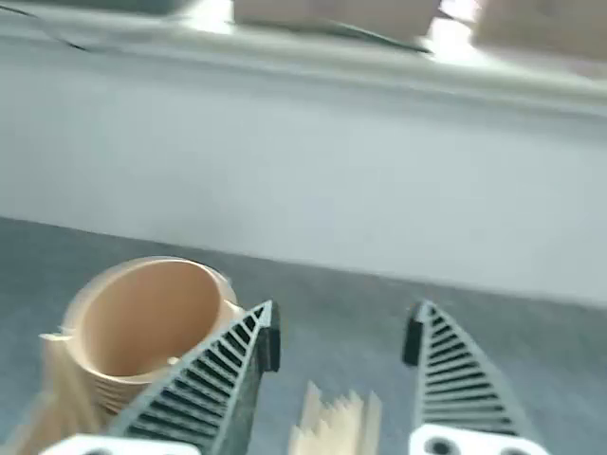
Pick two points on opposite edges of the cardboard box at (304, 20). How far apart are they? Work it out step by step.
Real size ≈ 16.1 cm
Edges: (236, 20), (431, 20)
Size in the image = 431 - 236 = 195 px
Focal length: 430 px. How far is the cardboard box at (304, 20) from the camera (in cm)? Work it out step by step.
Distance from the camera = focal length · real size / size in the image = 430 · 16.1 / 195 = 35.5 cm
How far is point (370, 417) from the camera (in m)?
0.37
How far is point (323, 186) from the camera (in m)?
0.46
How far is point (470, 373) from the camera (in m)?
0.09
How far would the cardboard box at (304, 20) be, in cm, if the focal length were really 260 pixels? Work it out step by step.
Distance from the camera = focal length · real size / size in the image = 260 · 16.1 / 195 = 21.5 cm
